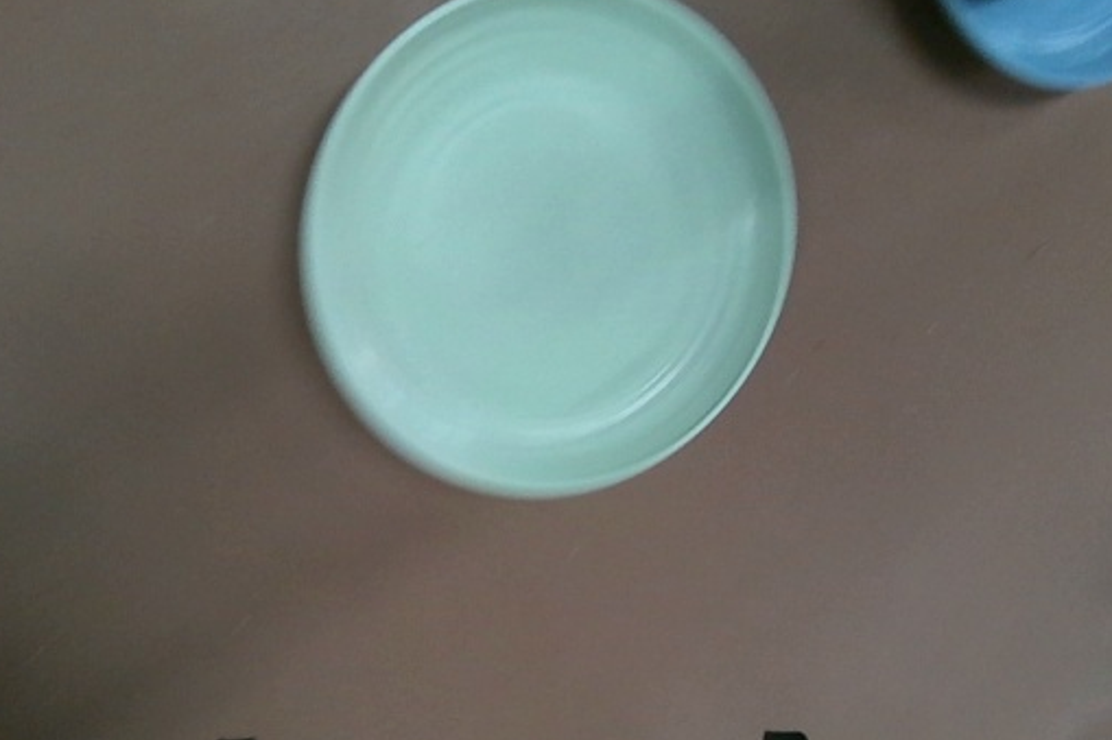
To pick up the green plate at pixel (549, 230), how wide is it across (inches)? Roughly 8.2 in
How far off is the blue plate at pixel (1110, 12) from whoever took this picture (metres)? Roughly 0.395 m
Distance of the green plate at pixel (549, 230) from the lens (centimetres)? Roughly 35.1 cm
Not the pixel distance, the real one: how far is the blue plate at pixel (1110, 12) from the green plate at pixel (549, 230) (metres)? Roughly 0.290 m
